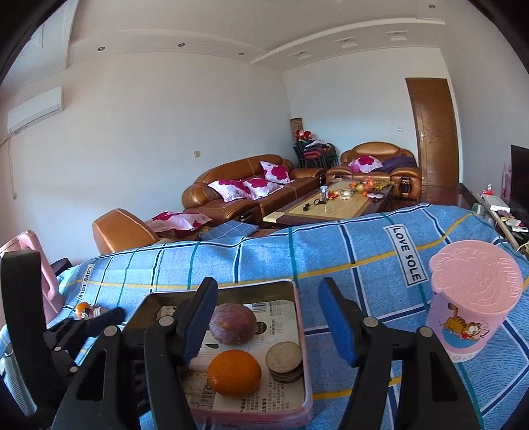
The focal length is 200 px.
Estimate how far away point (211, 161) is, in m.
2.799
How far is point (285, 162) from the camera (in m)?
3.585
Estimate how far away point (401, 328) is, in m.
0.165
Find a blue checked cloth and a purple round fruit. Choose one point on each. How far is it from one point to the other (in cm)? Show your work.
Blue checked cloth: at (232, 229), depth ≈ 148.9 cm
Purple round fruit: at (232, 324), depth ≈ 17.9 cm
Offset across the image ≈ 23.6 cm
Depth offset = 148.9 - 17.9 = 131.0 cm
Straight-line distance = sqrt(offset across the image^2 + depth offset^2) = sqrt(23.6^2 + 131.0^2) = 133.1 cm
